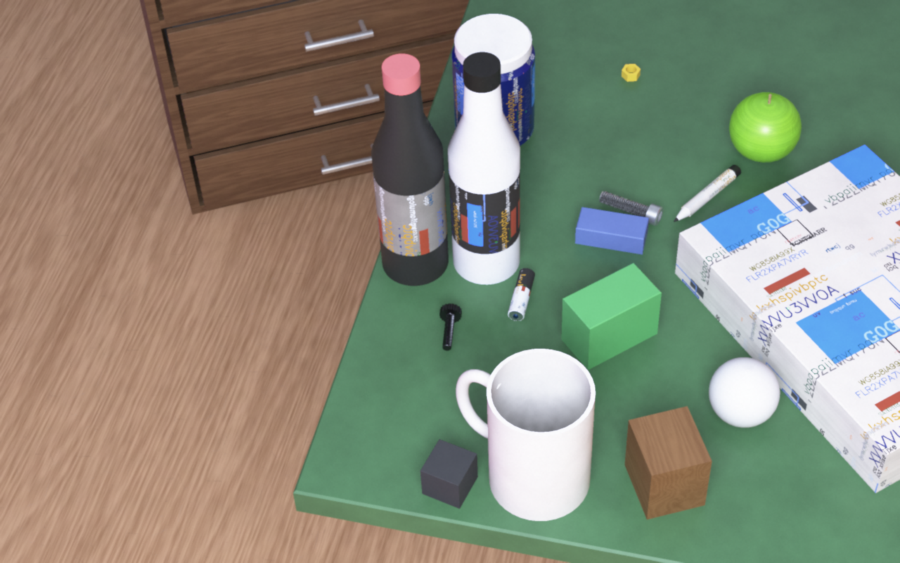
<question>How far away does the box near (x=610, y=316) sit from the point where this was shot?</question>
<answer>1.32 meters</answer>
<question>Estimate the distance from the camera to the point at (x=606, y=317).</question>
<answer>1.31 meters</answer>
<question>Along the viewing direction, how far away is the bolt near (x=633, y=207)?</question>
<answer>1.45 meters</answer>
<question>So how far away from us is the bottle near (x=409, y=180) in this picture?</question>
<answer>1.32 meters</answer>
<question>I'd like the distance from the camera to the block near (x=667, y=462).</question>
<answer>1.21 meters</answer>
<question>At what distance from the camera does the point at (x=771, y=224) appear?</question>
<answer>1.38 meters</answer>
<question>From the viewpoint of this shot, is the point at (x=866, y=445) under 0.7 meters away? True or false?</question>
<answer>false</answer>
